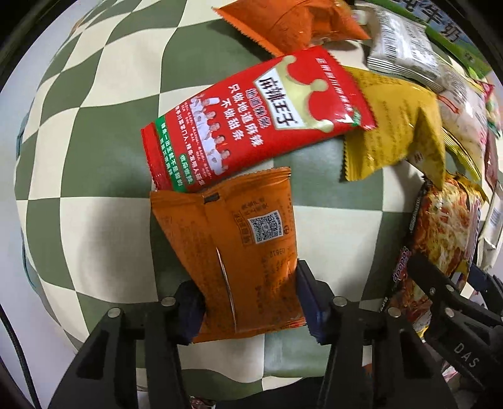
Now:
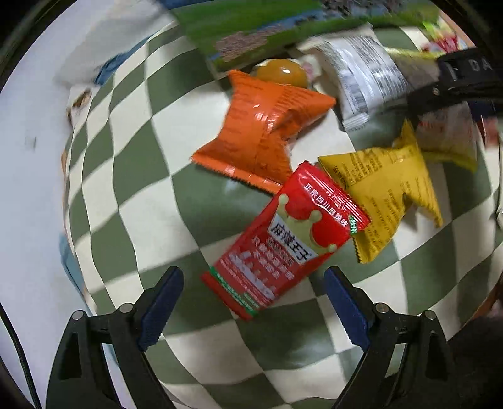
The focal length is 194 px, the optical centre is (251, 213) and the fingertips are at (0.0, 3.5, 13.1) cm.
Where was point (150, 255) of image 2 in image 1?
[104, 93]
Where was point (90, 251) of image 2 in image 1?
[48, 90]
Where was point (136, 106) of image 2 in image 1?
out of view
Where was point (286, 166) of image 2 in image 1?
[305, 39]
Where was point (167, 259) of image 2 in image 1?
[119, 99]
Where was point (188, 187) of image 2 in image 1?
[188, 33]
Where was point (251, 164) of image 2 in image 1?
[270, 26]
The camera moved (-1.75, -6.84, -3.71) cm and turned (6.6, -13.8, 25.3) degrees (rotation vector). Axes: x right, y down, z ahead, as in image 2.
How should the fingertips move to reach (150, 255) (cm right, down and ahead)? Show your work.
Match in image 1: (104, 93)
Lens distortion: too large to triangulate
Depth ~ 16.3 cm
Right of the camera ~ -9.7 cm
Down from the camera ~ 4.0 cm
From the fingertips = (right, down, depth) - fingertips = (-9.7, 4.0, 16.3) - (0.0, 3.5, 13.1) = (-9.7, 0.5, 3.2) cm
Is that point where the fingertips would close? no
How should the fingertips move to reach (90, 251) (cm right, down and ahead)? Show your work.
Match in image 1: (48, 90)
Lens distortion: too large to triangulate
Depth ~ 18.8 cm
Right of the camera ~ -21.6 cm
Down from the camera ~ 5.1 cm
From the fingertips = (right, down, depth) - fingertips = (-21.6, 5.1, 18.8) - (0.0, 3.5, 13.1) = (-21.6, 1.6, 5.7) cm
Is that point where the fingertips would close? no
